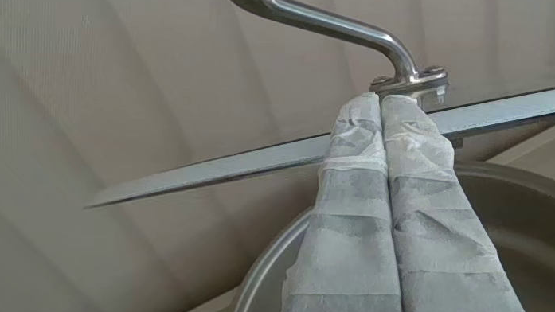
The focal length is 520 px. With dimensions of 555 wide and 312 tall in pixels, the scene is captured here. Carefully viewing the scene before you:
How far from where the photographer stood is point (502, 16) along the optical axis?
0.463 metres

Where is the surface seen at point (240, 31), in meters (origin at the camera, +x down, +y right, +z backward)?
(-0.093, -0.027, -0.389)

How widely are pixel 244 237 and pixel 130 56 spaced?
0.744 feet

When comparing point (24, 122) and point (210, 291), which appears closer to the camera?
point (24, 122)

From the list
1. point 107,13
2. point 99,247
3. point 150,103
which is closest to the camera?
point 107,13

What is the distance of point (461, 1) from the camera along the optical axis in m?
0.438

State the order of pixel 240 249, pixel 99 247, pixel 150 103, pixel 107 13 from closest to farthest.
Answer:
pixel 107 13 → pixel 150 103 → pixel 99 247 → pixel 240 249

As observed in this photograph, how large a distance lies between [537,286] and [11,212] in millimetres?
437

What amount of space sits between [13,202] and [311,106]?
9.65 inches

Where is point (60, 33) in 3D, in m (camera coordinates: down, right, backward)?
(-0.080, -0.138, -0.347)

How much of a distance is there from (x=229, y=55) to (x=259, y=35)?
0.028m

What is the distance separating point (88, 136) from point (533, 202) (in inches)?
14.17

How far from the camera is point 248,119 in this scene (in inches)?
17.42

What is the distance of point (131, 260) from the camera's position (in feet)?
1.614

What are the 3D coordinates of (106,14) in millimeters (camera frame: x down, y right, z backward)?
(-93, -110, -349)

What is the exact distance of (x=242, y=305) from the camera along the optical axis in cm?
41.6

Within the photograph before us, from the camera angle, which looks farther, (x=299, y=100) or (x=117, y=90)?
(x=299, y=100)

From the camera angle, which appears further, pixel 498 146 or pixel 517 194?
pixel 498 146

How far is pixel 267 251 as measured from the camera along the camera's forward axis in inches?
17.35

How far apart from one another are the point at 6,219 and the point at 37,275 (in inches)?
2.76

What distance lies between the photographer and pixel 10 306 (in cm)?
47.5

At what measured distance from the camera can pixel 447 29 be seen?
1.485 ft

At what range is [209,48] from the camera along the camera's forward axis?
38.9cm
